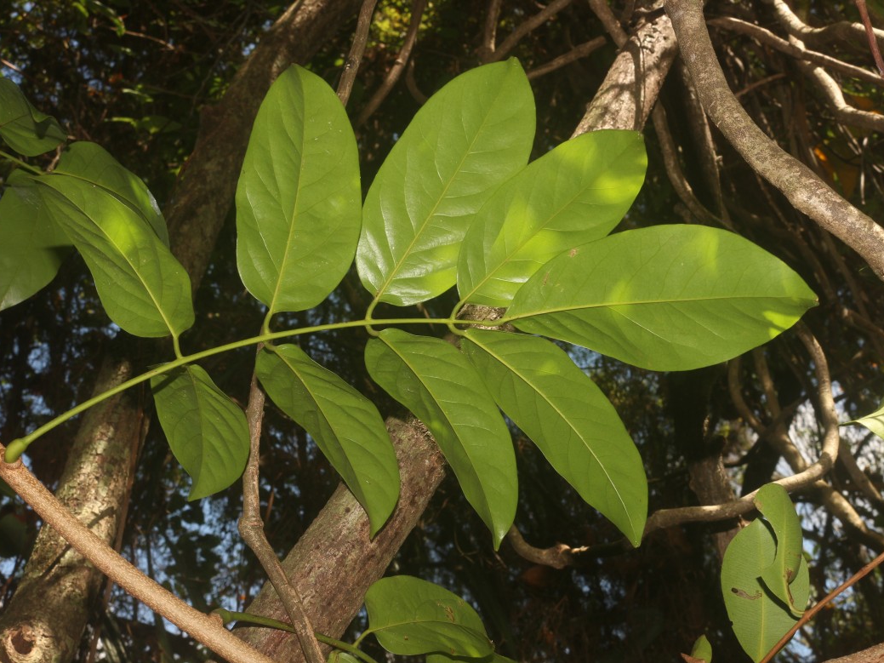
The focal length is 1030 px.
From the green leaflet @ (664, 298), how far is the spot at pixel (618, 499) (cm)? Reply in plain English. As the crow flies, the green leaflet @ (664, 298) to the spot at pixel (618, 499) is 7.1 cm.
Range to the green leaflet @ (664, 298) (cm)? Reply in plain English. The camera sees the green leaflet @ (664, 298) at a depth of 31.8 cm.
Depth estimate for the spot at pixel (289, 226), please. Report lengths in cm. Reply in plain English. The spot at pixel (289, 226) appears at a camera distance of 34.7 cm.
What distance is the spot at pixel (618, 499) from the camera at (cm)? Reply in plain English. In this image, the depth of the spot at pixel (618, 499) is roughly 34.3 cm.
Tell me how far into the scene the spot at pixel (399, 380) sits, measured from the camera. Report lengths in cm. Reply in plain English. In camera coordinates, the spot at pixel (399, 380) has a depth of 35.3 cm.
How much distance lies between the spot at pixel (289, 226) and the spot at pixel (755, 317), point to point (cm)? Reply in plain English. The spot at pixel (289, 226) and the spot at pixel (755, 317) are 15.2 cm apart.
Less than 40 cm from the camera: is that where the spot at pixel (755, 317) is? yes
